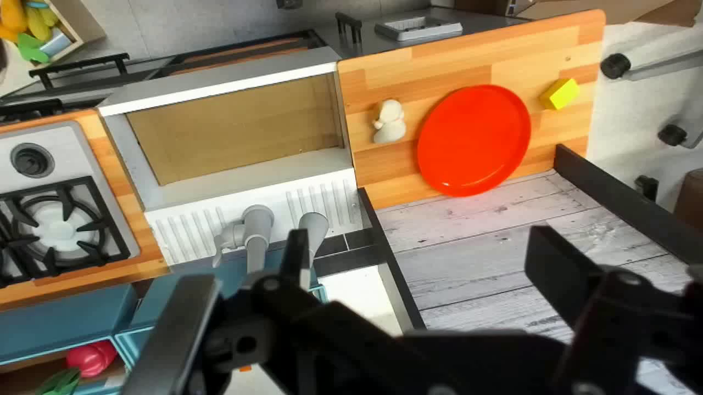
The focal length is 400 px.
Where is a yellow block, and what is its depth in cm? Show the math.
Location: (559, 94)
Edge pixels: (550, 83), (568, 103)
Size in the image = √((568 − 550)² + (103 − 83)²) = 27 px
Real size ≈ 4.1 cm
Depth = focal length × real size ÷ size in the image = 400 × 4.1 ÷ 27 = 60.7 cm
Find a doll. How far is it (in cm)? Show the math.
Location: (389, 122)
Edge pixels: (389, 99), (389, 142)
Size in the image = 142 − 99 = 43 px
Real size ≈ 6.4 cm
Depth = focal length × real size ÷ size in the image = 400 × 6.4 ÷ 43 = 59.5 cm
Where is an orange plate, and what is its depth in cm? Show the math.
Location: (474, 140)
Edge pixels: (427, 184), (516, 95)
Size in the image = √((516 − 427)² + (184 − 95)²) = 126 px
Real size ≈ 18.9 cm
Depth = focal length × real size ÷ size in the image = 400 × 18.9 ÷ 126 = 60.0 cm
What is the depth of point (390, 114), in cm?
58.6
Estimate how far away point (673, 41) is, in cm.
116.7
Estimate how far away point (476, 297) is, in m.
0.49
